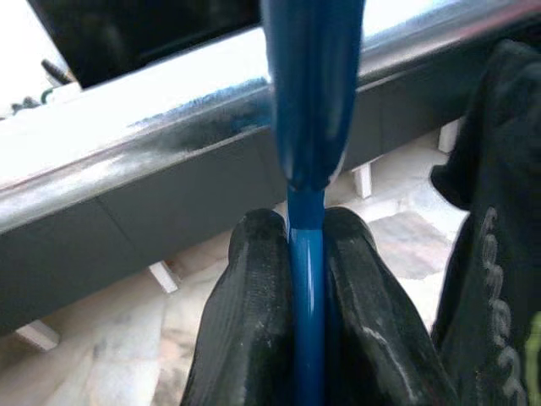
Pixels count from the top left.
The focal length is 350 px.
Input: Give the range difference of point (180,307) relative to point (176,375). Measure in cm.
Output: around 15.8 centimeters
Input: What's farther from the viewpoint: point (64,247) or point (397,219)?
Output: point (397,219)
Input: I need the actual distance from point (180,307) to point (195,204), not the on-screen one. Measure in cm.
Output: around 37.9 centimeters
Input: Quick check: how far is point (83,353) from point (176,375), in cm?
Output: around 33.1 centimeters
